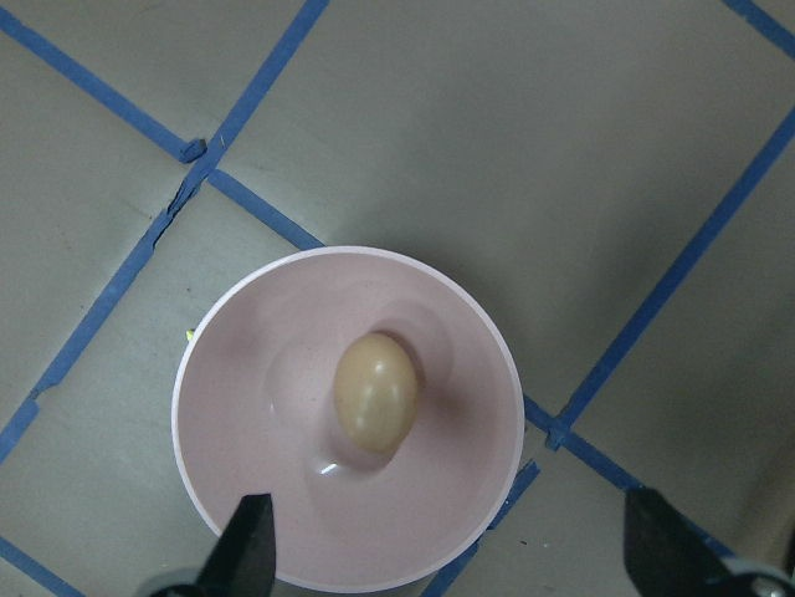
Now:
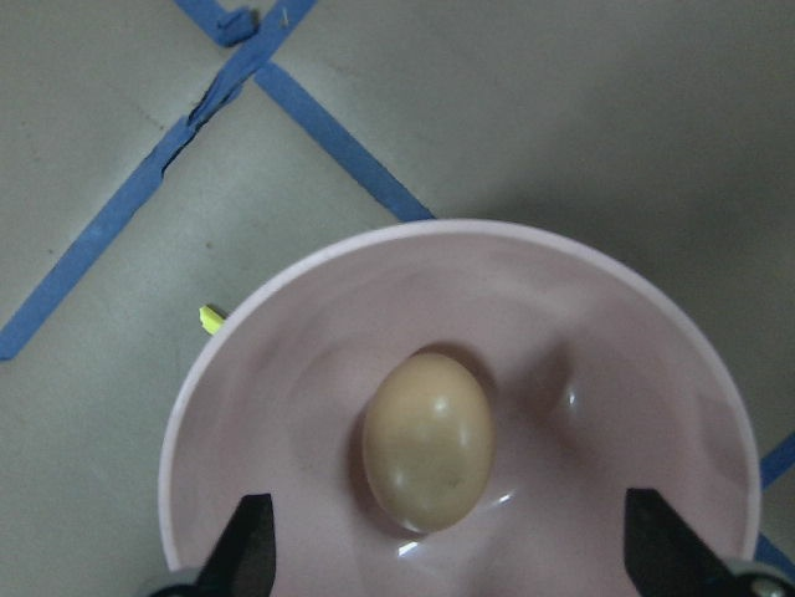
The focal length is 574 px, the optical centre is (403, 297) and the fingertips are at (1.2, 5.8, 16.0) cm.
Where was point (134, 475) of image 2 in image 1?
[150, 457]
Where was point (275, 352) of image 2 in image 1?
[240, 346]
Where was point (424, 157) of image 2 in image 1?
[321, 215]
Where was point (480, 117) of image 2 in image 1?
[353, 186]
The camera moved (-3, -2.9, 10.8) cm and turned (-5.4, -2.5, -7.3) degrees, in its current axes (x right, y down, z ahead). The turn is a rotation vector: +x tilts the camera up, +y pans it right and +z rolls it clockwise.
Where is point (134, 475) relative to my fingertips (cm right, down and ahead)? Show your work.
Match in image 1: (150, 457)
Lens distortion: small
Corrected for the turn = (150, 457) rotated by (5.4, 2.5, 7.3) degrees = (170, 367)
Parallax in y = 367 − 475 = -108 px
Pixels from centre = 367 − 297 = 70 px
Depth = (focal length × move down − pixels from centre × move ahead) / parallax = (574 × (-2.9) − 70 × 10.8) / (-108) = (-1664.6 − 756) / (-108) = -2420.6 / (-108) = 22.4 cm
Right of the camera = (x − centre x) × depth / focal length = (134 − 403) × 22.4 / 574 = -10.5 cm
Down from the camera = (y − centre y) × depth / focal length = (475 − 297) × 22.4 / 574 = 6.9 cm
Offset = (right, down, depth) − fingertips = (-10.5, 6.9, 22.4) − (1.2, 5.8, 16.0) = (-11.7, 1.1, 6.4) cm
Between the fingers? no
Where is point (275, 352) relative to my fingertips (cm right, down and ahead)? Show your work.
Match in image 1: (240, 346)
Lens distortion: small
Corrected for the turn = (240, 346) rotated by (5.4, 2.5, 7.3) degrees = (266, 272)
Parallax in y = 272 − 352 = -80 px
Pixels from centre = 272 − 297 = -25 px
Depth = (focal length × move down − pixels from centre × move ahead) / parallax = (574 × (-2.9) − (-25) × 10.8) / (-80) = (-1664.6 − (-270)) / (-80) = -1394.6 / (-80) = 17.4 cm
Right of the camera = (x − centre x) × depth / focal length = (275 − 403) × 17.4 / 574 = -3.9 cm
Down from the camera = (y − centre y) × depth / focal length = (352 − 297) × 17.4 / 574 = 1.7 cm
Offset = (right, down, depth) − fingertips = (-3.9, 1.7, 17.4) − (1.2, 5.8, 16.0) = (-5.1, -4.1, 1.4) cm
Between the fingers? no
